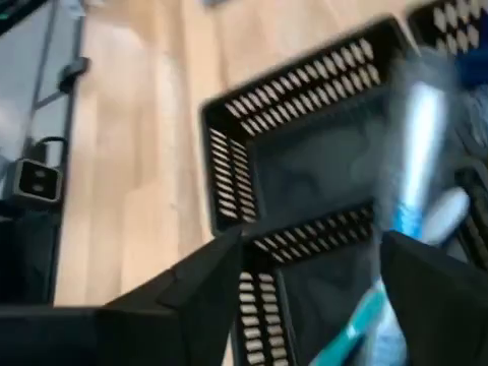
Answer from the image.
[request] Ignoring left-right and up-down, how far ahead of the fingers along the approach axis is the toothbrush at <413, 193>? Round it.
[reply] 6 centimetres
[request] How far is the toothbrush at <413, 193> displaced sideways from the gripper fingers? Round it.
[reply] right by 6 centimetres
